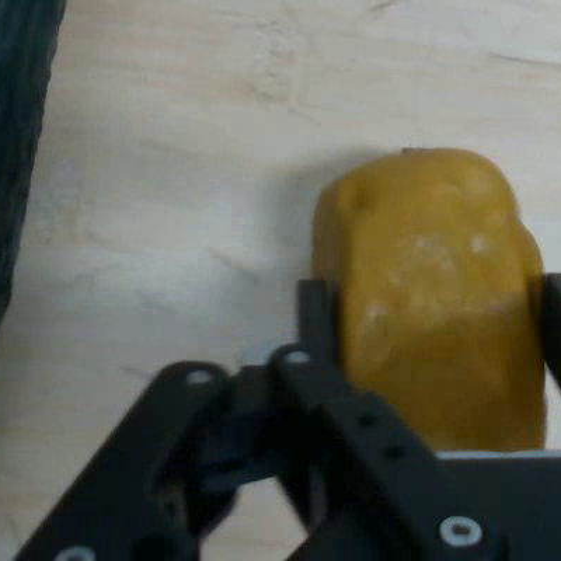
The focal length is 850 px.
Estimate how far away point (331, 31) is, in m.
0.251
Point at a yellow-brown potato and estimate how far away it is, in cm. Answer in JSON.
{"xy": [439, 295], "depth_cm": 17.9}
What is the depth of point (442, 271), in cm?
18.1
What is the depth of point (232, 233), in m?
0.237
